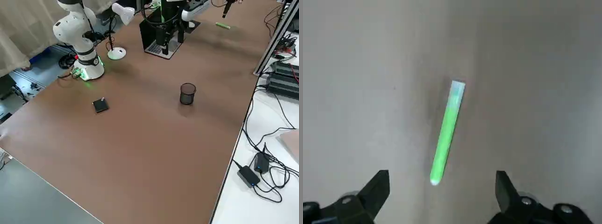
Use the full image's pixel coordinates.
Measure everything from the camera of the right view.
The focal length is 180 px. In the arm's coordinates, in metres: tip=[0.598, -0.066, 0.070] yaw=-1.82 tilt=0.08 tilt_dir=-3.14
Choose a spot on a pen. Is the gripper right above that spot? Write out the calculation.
Pen: at (446, 132)
Spot straight below the gripper: (446, 145)
Offset right in the picture ~ 0.000 m
Offset up in the picture ~ 0.016 m
Picture right, in the arm's axes = (cos(yaw), sin(yaw)) = (cos(-1.82), sin(-1.82)) = (-0.247, -0.969)
Picture up, in the arm's axes = (-sin(yaw), cos(yaw)) = (0.969, -0.247)
Move = offset right * picture right + offset up * picture up = 0.000 * (-0.247, -0.969) + 0.016 * (0.969, -0.247) = (0.016, -0.004) m
Goal = tip + move = (0.598, -0.066) + (0.016, -0.004) = (0.614, -0.070) m
Distance to move = sqrt(0.016**2 + (-0.004)**2) = 0.016 m
Lined up (within 0.02 m)? 0.016 < 0.02, so yes
